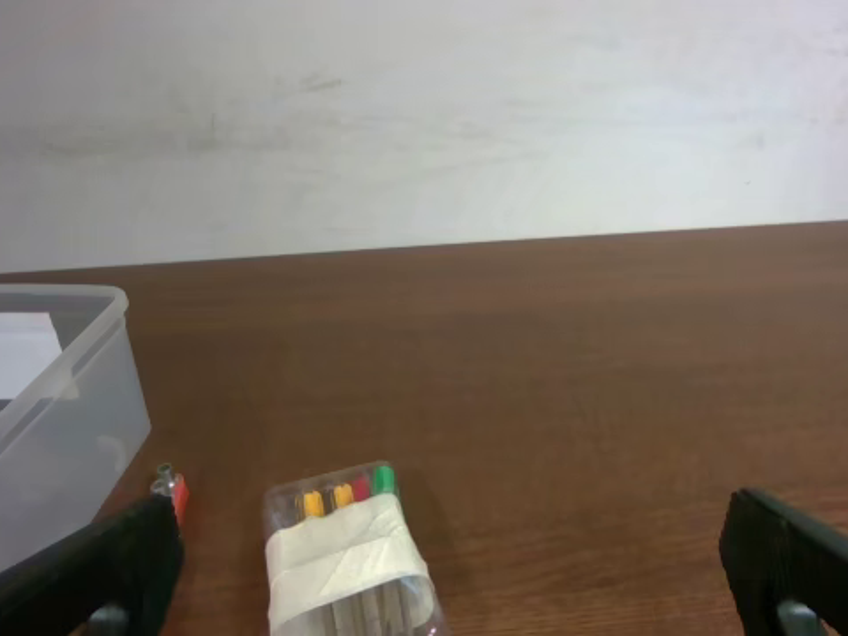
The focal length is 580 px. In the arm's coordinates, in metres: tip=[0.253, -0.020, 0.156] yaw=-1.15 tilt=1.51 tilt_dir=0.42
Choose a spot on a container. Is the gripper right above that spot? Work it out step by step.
Container: pixel (20, 424)
Where the gripper would land: below the image
Gap right in the image ≈ -0.188 m
Gap up in the image ≈ 0.123 m
Image right, in the arm's axes = (cos(yaw), sin(yaw)) = (cos(-1.15), sin(-1.15)) = (0.408, -0.913)
Image up, in the arm's axes = (-sin(yaw), cos(yaw)) = (0.913, 0.408)
Move = gap right · image right + gap up · image up = -0.188 · (0.408, -0.913) + 0.123 · (0.913, 0.408) = (0.036, 0.222) m
Target = tip + move = (0.253, -0.020) + (0.036, 0.222) = (0.289, 0.202) m
Distance to move = √(0.036² + 0.222²) = 0.225 m
Lined up (within 0.02 m)? 0.225 ≥ 0.02, so no
